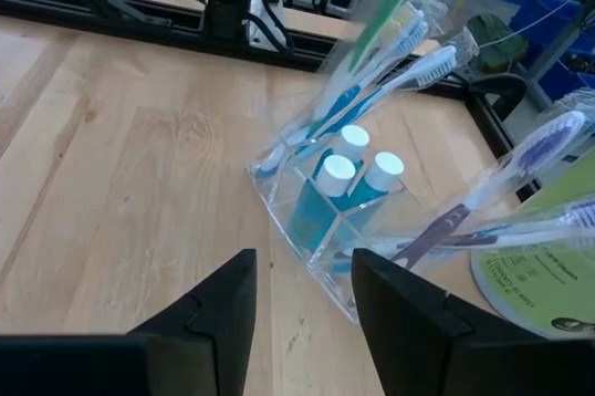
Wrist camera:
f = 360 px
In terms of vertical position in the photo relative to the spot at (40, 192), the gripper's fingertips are further down.
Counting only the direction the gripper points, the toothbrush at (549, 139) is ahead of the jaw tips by 5.7 cm.
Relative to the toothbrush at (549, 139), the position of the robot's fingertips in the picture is lower.
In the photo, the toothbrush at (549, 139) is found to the right of the gripper.
